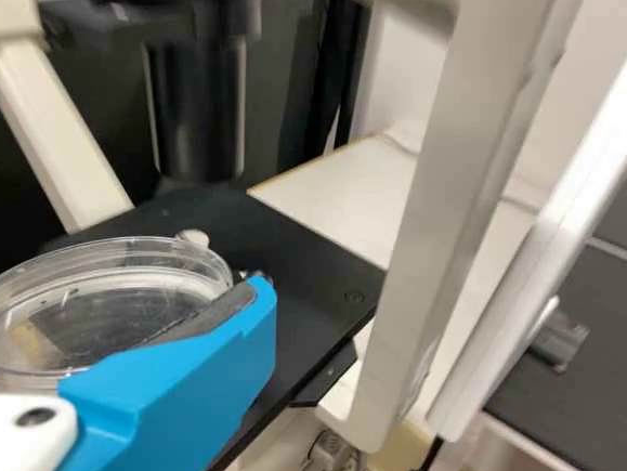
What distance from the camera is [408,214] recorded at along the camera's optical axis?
18.0 centimetres

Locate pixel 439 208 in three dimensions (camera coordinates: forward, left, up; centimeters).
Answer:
(17.2, -4.4, 1.0)

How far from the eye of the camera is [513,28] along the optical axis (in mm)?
133

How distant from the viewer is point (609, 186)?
199 mm

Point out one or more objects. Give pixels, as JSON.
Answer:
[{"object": "clear round petri dish", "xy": [108, 296]}, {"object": "stage", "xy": [311, 267]}]

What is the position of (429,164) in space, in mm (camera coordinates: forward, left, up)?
(166, -39, 24)

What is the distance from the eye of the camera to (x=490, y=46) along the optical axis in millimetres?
138

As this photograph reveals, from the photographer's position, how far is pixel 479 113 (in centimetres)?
14.8

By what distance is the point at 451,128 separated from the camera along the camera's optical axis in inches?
6.13

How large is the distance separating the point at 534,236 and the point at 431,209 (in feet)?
0.241

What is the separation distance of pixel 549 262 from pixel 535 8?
4.82 inches

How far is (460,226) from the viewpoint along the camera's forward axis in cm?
17.0

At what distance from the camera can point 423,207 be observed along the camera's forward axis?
0.574 feet

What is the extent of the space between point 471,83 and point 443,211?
0.044 m
